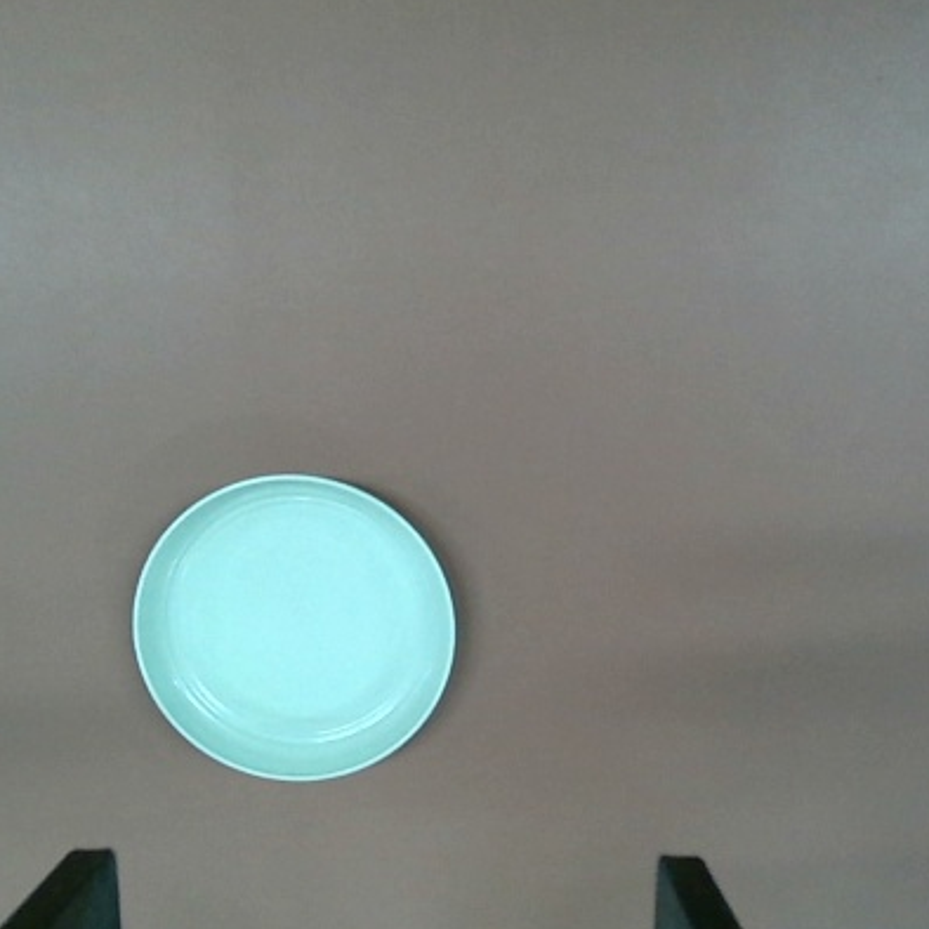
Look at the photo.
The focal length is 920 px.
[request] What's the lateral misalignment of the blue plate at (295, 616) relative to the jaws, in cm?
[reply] Estimate: 8.7 centimeters left.
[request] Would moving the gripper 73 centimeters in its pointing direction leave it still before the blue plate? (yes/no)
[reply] No.
